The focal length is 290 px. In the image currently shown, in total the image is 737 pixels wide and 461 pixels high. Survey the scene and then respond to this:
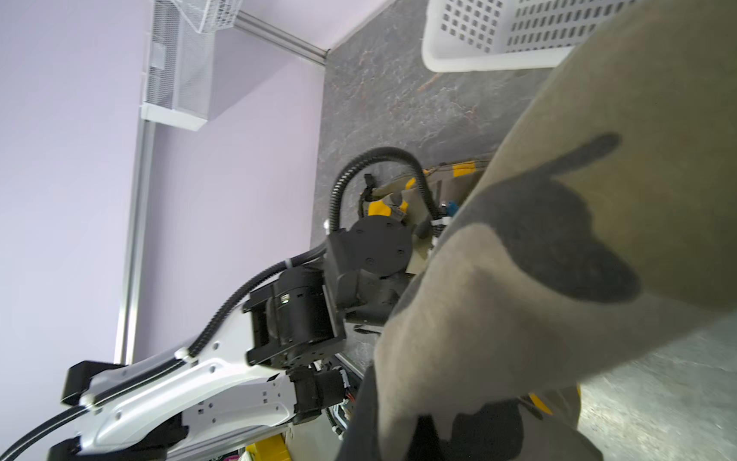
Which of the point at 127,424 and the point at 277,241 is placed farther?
the point at 277,241

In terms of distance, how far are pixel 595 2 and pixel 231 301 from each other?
472 millimetres

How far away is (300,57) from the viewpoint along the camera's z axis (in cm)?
82.5

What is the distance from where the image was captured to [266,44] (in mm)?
777

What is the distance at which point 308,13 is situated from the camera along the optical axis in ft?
2.193

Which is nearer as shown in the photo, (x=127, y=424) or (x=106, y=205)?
(x=127, y=424)

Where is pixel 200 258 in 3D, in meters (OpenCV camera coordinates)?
(-0.410, 0.063, 0.747)

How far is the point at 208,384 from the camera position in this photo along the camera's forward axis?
0.284 metres

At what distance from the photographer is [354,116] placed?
0.673 metres

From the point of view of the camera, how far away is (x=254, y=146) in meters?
0.786

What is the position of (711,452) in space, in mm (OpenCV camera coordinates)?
(267, 162, 214)

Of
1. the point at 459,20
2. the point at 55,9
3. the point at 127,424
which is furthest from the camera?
the point at 55,9

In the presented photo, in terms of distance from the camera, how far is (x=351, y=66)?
2.296 ft

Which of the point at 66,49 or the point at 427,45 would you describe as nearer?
the point at 427,45

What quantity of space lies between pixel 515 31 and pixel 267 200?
2.218 feet

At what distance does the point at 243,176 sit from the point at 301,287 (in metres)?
0.606

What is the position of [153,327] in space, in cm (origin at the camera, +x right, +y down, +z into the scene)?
(-49.1, 20.6, 71.1)

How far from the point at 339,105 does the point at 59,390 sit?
2.641 ft

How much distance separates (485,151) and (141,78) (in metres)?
0.732

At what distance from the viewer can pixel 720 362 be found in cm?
21.0

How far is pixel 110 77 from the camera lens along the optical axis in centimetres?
62.6

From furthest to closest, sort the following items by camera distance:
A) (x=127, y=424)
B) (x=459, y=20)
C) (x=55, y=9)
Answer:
(x=55, y=9), (x=459, y=20), (x=127, y=424)

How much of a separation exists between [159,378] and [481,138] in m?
0.445
